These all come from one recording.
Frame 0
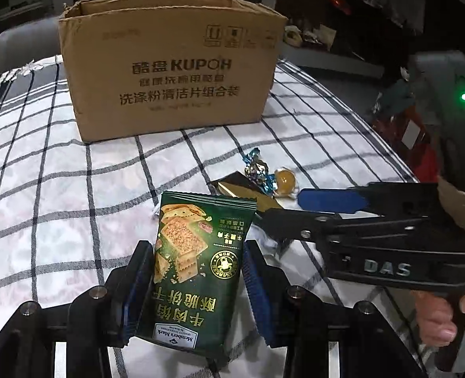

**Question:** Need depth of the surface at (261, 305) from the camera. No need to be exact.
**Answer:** About 80 mm.

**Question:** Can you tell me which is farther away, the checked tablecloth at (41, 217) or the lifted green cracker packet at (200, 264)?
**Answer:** The checked tablecloth.

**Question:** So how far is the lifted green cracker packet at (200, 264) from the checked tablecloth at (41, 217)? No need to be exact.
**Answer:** About 173 mm.

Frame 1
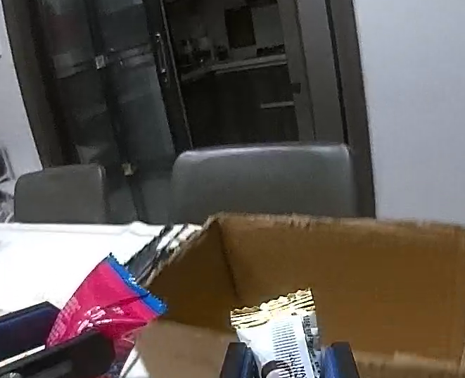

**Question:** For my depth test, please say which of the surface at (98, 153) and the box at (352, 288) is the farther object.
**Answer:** The surface at (98, 153).

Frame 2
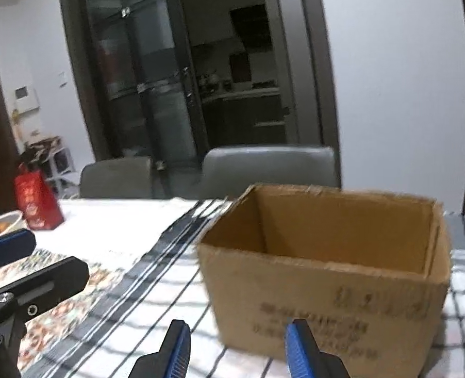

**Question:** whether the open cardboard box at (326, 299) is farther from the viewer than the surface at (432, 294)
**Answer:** Yes.

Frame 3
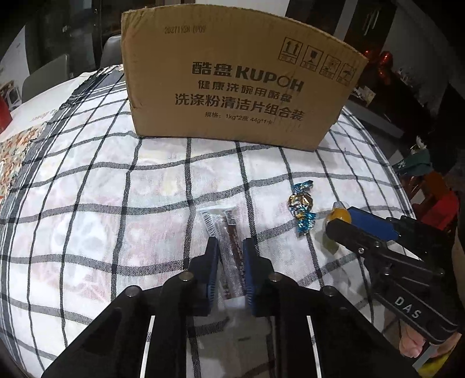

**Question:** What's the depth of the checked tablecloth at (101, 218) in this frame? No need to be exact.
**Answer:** About 131 mm.

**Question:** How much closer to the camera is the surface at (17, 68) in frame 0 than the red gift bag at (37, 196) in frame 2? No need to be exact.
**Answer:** 451 mm.

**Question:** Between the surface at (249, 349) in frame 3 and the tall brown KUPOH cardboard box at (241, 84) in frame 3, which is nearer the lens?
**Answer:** The surface at (249, 349) in frame 3.

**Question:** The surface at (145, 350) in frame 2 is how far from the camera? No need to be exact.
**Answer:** About 367 mm.

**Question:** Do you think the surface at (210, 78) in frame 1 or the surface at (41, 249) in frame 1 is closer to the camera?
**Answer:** The surface at (41, 249) in frame 1.

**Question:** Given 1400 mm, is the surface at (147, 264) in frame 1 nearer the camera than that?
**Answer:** Yes.

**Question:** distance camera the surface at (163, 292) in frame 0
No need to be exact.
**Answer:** About 104 mm.

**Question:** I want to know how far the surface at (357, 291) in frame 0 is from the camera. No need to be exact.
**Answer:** About 192 mm.

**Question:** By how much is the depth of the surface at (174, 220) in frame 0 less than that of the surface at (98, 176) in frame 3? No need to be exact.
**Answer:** 32 mm.

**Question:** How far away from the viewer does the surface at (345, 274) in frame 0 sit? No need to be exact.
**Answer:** About 98 mm.

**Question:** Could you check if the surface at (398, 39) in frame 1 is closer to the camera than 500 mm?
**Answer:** No.

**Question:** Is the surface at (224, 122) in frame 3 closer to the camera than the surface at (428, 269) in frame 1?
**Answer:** Yes.

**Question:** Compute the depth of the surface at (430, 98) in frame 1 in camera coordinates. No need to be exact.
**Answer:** About 1211 mm.

